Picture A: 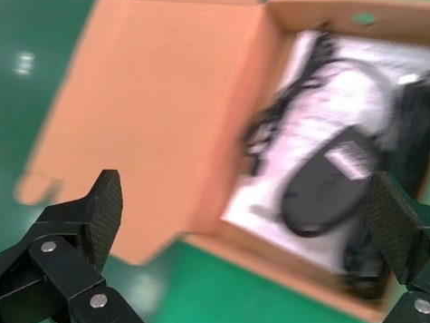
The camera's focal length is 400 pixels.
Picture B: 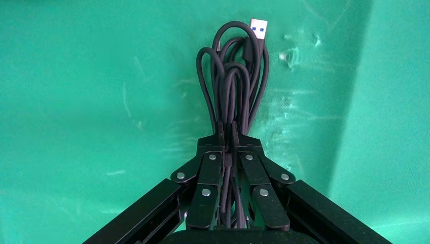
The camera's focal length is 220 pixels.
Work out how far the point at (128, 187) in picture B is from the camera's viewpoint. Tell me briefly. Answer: The point at (128, 187) in picture B sits about 20.6 centimetres away.
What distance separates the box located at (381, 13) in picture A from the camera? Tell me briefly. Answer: The box located at (381, 13) in picture A sits about 30.6 centimetres away.
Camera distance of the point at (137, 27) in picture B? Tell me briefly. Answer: Somewhere near 16.8 centimetres.
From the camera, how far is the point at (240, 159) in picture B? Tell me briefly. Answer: Roughly 12.1 centimetres.
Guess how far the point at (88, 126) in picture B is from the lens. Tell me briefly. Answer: Estimated at 19.3 centimetres.
